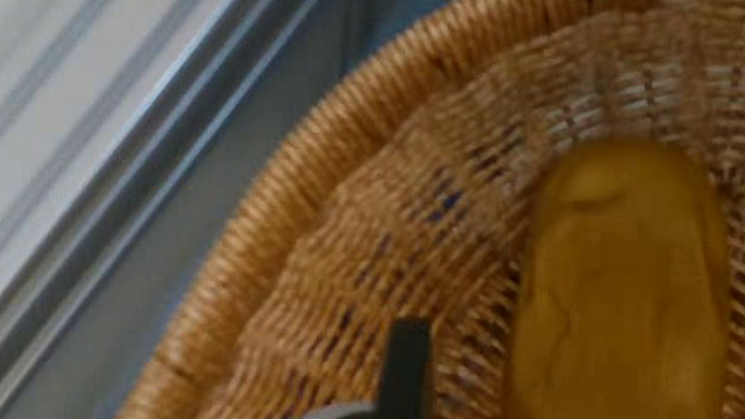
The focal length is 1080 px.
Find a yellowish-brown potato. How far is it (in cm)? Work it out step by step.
Pixel: (615, 380)
Opposite edges: (514, 323), (725, 341)
Apparent size = √((725 - 514)² + (341 - 323)²) = 212 px
Actual size ≈ 4.7 cm
Distance from the camera = focal length · actual size / apparent size = 1080 · 4.7 / 212 = 23.9 cm
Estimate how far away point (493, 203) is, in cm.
29.9
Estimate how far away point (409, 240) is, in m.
0.30
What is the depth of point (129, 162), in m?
0.40
